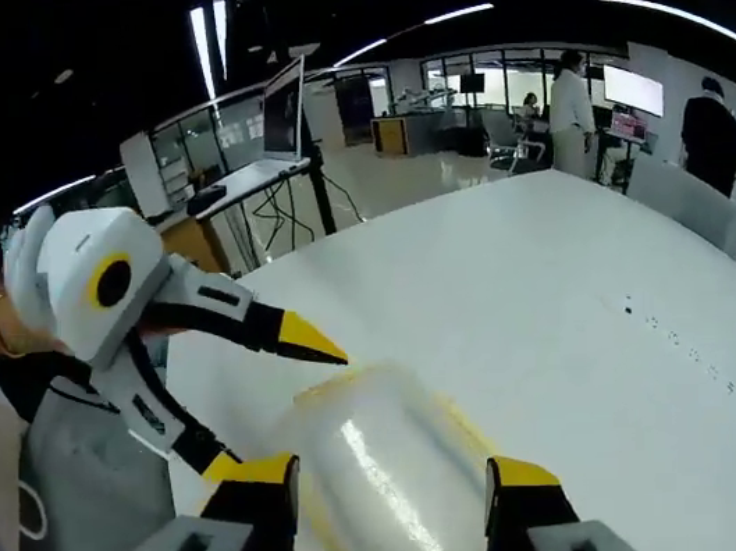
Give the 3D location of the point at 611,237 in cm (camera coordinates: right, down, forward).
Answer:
(48.4, -10.0, 43.8)

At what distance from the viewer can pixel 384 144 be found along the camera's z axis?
14.955 ft

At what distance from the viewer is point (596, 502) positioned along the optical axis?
122 mm

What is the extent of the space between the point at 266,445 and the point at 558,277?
0.43m

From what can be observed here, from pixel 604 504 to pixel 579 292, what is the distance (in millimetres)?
283

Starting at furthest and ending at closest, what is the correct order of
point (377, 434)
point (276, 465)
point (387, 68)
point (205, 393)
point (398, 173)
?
point (387, 68)
point (398, 173)
point (205, 393)
point (377, 434)
point (276, 465)

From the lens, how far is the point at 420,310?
1.161 ft

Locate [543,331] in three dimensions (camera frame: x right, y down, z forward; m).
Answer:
(0.199, 0.059, 0.286)

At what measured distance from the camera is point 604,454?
153mm

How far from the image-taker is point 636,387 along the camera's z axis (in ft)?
0.63

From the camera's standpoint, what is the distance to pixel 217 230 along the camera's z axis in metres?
2.09

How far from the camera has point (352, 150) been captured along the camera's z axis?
538.3cm

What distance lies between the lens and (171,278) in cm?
14.9

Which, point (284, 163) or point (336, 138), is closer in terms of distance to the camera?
point (284, 163)

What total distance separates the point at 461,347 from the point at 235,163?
18.205 ft

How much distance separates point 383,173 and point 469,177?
43.85 inches

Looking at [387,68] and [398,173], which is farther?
[387,68]

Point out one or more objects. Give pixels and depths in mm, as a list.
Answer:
- table (596, 365): 230 mm
- stand (322, 201): 819 mm
- container (390, 469): 199 mm
